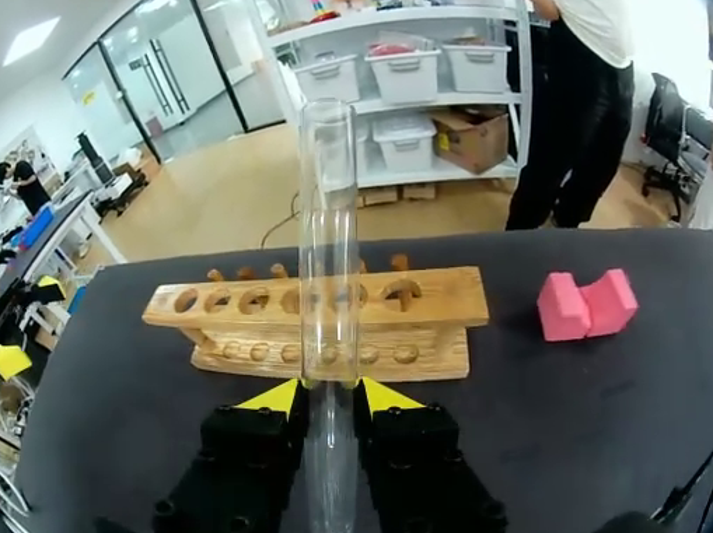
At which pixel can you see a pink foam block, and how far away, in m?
[591,301], 0.190 m

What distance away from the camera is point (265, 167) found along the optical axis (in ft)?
7.549

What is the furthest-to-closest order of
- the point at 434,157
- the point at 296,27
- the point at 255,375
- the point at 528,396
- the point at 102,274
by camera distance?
the point at 434,157 → the point at 296,27 → the point at 102,274 → the point at 255,375 → the point at 528,396

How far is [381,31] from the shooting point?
0.887 m

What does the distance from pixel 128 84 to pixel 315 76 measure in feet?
11.761

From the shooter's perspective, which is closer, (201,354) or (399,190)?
(201,354)

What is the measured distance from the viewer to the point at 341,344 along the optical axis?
0.101 m

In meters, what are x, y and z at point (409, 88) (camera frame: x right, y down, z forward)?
(0.227, -0.730, 1.046)

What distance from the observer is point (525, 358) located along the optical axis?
196mm

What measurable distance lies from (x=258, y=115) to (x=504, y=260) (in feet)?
11.512

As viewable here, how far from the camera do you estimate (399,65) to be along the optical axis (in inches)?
37.35

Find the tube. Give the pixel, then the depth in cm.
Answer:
(327, 328), 10.2 cm

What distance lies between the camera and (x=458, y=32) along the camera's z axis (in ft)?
3.937

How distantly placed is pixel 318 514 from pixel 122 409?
10.94 inches

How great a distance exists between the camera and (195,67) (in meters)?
2.483

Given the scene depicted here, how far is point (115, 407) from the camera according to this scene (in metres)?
0.217

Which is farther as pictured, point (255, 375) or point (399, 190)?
point (399, 190)

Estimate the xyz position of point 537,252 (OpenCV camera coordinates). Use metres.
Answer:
(0.183, -0.015, 0.260)

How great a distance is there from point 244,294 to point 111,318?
31.4 cm
